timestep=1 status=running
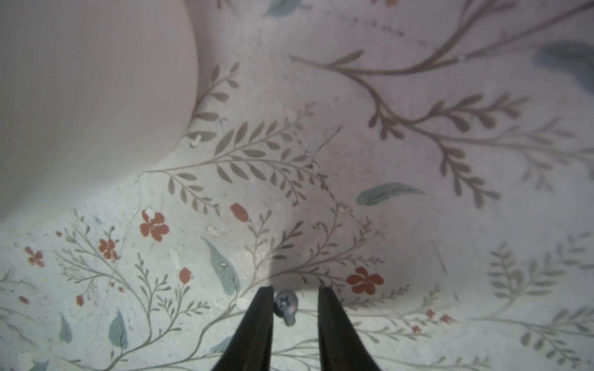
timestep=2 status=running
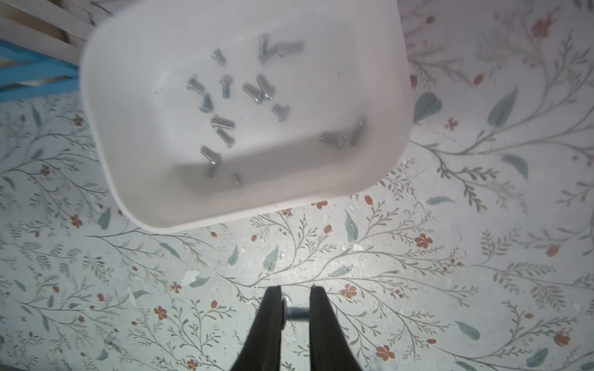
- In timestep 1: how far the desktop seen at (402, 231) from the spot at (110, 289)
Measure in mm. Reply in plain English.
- Measured in 3D, the distance from the desktop seen at (402, 231) to the spot at (110, 289) is 164 millimetres.
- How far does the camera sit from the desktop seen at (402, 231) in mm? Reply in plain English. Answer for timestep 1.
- The desktop seen at (402, 231) lies at roughly 84 millimetres from the camera.
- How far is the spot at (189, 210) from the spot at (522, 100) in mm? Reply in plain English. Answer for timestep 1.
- The 3D distance between the spot at (189, 210) and the spot at (522, 100) comes to 134 millimetres.
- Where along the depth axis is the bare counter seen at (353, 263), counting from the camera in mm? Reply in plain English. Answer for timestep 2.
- The range from the camera to the bare counter seen at (353, 263) is 218 millimetres.
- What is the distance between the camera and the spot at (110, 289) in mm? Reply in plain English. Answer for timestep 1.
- The distance between the lens and the spot at (110, 289) is 124 millimetres.
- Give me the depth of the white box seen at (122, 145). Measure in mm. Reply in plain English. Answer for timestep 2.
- Along the camera's viewing axis, the white box seen at (122, 145) is 194 millimetres out.
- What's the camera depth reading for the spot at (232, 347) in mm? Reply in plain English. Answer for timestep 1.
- The distance from the camera to the spot at (232, 347) is 62 millimetres.
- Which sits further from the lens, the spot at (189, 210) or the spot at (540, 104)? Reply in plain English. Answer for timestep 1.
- Of the spot at (540, 104) and the spot at (189, 210), the more distant from the viewpoint is the spot at (189, 210).
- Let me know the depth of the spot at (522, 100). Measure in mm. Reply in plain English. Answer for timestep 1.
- The spot at (522, 100) appears at a camera distance of 67 millimetres.
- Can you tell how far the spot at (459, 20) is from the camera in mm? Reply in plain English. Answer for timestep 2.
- In camera coordinates, the spot at (459, 20) has a depth of 171 millimetres.
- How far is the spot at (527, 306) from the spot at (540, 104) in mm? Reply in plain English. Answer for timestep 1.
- Measured in 3D, the distance from the spot at (527, 306) to the spot at (540, 104) is 74 millimetres.
